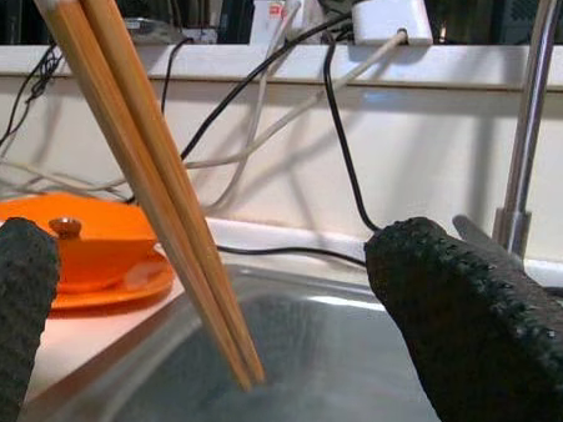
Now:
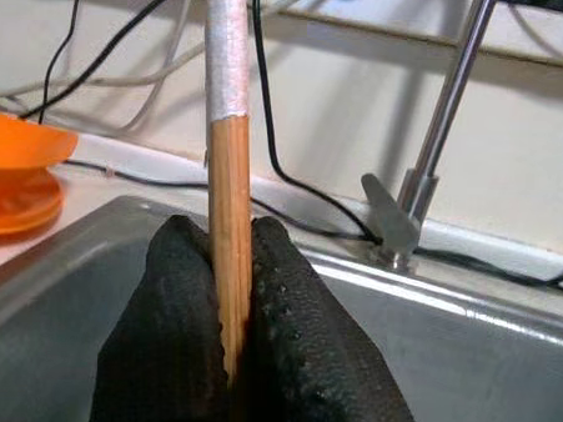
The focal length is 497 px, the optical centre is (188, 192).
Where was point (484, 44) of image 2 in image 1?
[550, 84]
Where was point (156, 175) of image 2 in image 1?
[249, 244]
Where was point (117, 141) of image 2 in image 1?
[208, 218]
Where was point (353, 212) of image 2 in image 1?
hidden
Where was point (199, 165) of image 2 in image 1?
[288, 231]
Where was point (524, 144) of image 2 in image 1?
out of view
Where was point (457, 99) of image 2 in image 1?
[534, 137]
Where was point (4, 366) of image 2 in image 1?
[156, 412]
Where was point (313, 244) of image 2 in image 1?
hidden
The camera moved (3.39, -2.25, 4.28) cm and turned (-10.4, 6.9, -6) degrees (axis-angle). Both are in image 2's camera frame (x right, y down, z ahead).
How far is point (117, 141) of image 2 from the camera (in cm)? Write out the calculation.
Match in image 1: (208, 218)
Lens distortion: small
Corrected for the turn = (208, 218) rotated by (10.4, -6.9, 6) degrees = (150, 126)
Disparity in x = 150 - 117 = 33 px
Pixels from centre = 150 - 188 = -38 px
Depth = (focal length * move right - pixels from centre * move ahead) / disparity = (497 * 3.39 - (-38) * 4.28) / 33 = (1684.83 - (-162.64)) / 33 = 1847.47 / 33 = 56.0 cm
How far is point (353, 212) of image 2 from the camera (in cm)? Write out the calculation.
Match in image 1: hidden, so can't triangulate
Depth by eye: about 49.4 cm
